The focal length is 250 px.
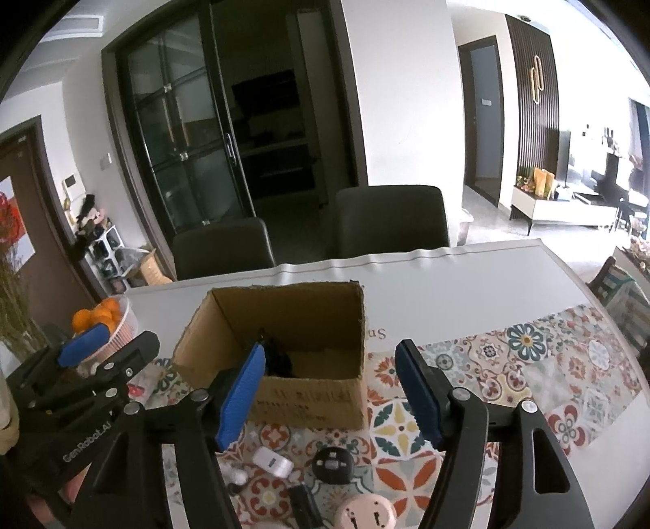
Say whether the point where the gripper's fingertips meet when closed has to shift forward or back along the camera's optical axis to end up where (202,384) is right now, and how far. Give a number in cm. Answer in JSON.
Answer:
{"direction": "forward", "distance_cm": 12.7}

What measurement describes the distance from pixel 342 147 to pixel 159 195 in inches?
50.84

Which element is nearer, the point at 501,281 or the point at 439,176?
the point at 501,281

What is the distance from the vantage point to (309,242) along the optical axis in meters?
2.15

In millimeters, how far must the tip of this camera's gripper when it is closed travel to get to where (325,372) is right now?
274

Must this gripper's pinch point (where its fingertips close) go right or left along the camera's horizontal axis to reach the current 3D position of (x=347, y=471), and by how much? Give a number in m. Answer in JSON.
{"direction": "right", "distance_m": 0.022}

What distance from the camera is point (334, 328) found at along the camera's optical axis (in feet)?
1.23

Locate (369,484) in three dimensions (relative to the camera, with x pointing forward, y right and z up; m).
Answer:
(0.239, 0.051, -0.260)

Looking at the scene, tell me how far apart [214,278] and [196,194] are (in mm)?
1109

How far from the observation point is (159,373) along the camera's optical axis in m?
0.39

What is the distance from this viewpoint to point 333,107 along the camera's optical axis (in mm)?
1225

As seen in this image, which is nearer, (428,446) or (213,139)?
(428,446)

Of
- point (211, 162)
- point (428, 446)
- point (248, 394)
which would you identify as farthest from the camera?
point (211, 162)

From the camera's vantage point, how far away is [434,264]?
1.878 feet

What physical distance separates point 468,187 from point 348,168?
8.244 ft

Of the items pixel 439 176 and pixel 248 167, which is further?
pixel 248 167

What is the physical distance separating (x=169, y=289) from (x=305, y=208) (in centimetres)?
233.3

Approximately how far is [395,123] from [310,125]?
0.54 meters

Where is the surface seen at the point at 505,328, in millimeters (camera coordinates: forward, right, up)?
(385, 338, -93)

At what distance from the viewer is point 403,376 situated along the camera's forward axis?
0.353 ft

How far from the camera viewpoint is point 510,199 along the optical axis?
2115 millimetres

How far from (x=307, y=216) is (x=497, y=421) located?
265.5 cm

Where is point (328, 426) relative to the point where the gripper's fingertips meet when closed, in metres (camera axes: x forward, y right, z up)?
(0.169, -0.002, -0.161)

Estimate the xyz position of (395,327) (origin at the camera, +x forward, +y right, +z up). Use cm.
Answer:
(44.6, 12.3, -8.7)

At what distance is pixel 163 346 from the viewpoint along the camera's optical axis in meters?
0.48

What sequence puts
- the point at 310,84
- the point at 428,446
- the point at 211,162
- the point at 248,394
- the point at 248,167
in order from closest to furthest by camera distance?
the point at 248,394 → the point at 428,446 → the point at 310,84 → the point at 211,162 → the point at 248,167

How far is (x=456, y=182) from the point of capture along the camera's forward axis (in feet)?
4.28
